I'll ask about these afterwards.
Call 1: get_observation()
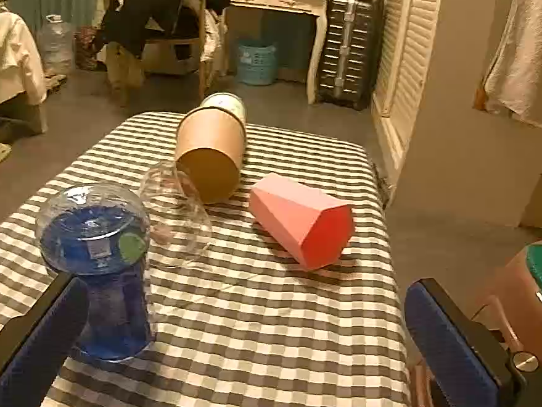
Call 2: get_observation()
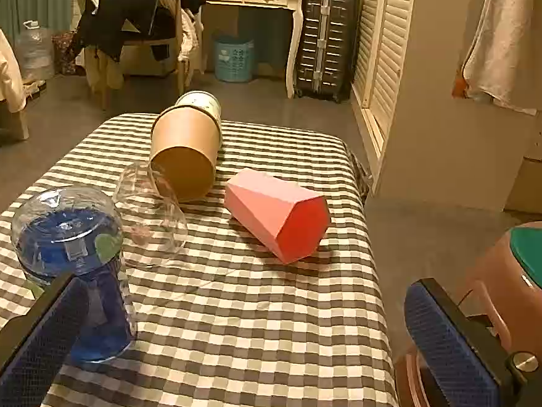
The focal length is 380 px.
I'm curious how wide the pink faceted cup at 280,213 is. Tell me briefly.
About 6.3 centimeters, judging by the image.

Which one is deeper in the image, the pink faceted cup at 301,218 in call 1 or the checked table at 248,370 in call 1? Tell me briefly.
It would be the pink faceted cup.

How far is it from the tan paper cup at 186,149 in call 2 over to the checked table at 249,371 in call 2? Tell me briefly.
~23.3 centimeters

